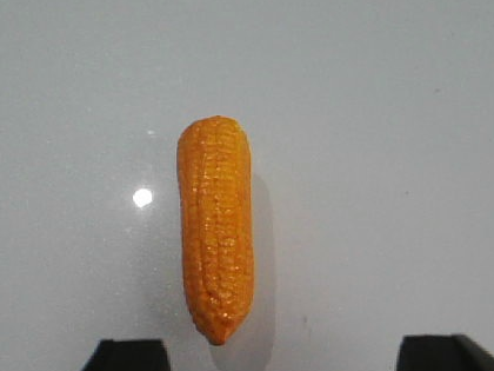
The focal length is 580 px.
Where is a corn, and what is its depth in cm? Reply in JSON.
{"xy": [214, 161], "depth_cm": 32.5}
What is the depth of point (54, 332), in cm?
33.0
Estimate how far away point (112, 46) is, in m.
0.428
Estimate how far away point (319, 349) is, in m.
0.321
